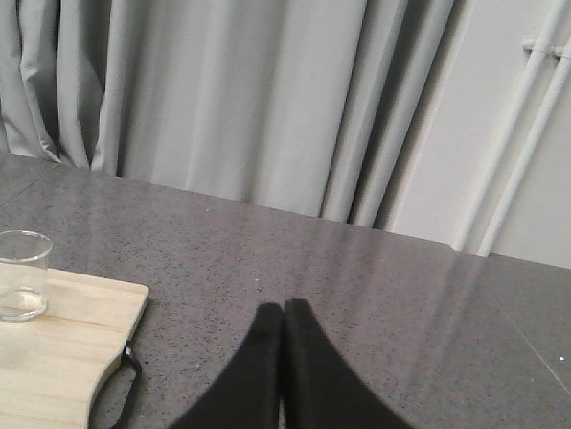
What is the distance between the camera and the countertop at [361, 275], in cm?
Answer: It's roughly 64.6 cm from the lens.
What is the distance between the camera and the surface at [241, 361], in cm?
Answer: It's roughly 8.6 cm from the lens.
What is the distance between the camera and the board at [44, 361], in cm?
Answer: It's roughly 36.0 cm from the lens.
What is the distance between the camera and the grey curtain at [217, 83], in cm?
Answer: It's roughly 72.0 cm from the lens.
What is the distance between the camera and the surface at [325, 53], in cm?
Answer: It's roughly 70.8 cm from the lens.
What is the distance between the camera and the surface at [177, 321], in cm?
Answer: It's roughly 46.7 cm from the lens.
